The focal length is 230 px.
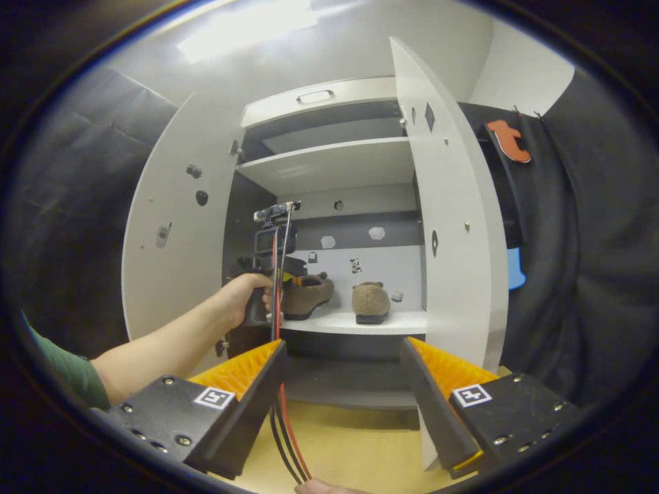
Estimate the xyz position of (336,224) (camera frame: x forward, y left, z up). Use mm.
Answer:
(713, -21, 83)

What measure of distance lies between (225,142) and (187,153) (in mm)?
153

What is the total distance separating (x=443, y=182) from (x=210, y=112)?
57.6cm

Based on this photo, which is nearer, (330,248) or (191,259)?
(191,259)

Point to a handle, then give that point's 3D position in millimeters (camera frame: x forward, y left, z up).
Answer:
(316, 95), at (504, 49, 512)

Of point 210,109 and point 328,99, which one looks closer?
point 210,109

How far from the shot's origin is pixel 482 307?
119mm

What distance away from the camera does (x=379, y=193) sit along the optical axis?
688 mm

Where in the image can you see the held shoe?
(309, 293)

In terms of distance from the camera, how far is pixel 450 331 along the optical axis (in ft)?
0.61

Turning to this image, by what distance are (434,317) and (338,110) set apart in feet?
2.01

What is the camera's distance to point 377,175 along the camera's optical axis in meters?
0.63

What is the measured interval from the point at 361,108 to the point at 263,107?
31.3 centimetres

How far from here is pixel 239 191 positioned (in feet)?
1.91

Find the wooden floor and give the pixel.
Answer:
[348,447]

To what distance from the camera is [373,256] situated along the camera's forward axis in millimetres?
659

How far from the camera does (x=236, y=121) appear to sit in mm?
517

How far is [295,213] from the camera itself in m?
0.76

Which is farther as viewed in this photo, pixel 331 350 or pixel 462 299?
pixel 331 350

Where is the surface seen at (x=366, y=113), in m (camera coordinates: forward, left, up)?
(0.516, -0.099, 0.436)
